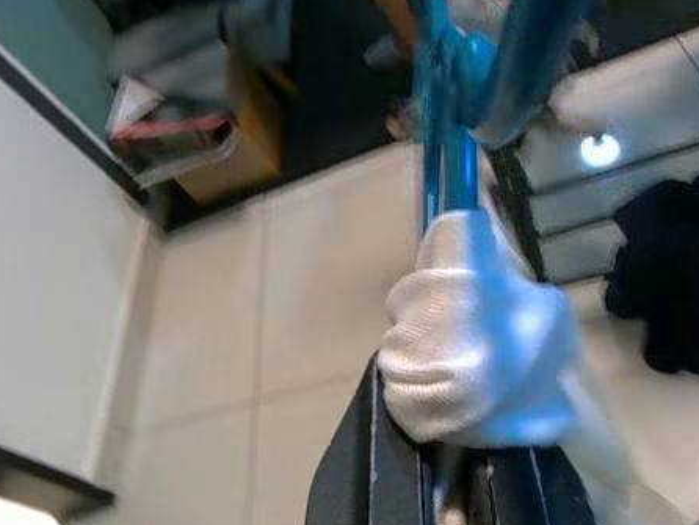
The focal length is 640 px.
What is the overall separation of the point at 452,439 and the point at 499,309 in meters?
0.017

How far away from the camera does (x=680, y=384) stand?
0.953 metres

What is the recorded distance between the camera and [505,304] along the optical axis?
0.078 meters

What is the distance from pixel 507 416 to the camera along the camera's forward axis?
7.4 cm

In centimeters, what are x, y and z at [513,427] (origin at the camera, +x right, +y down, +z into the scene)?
(2.0, 2.0, 7.4)

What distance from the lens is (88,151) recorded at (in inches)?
59.99

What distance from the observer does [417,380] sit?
0.074m

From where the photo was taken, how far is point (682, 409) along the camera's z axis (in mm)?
930

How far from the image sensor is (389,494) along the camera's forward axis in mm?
68

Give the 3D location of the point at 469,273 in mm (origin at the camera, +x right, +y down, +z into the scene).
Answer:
(15, 1, 76)

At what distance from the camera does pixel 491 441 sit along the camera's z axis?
74 millimetres

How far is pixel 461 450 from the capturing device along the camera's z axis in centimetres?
7.6

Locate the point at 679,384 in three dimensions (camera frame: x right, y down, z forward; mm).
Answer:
(512, 190, 954)
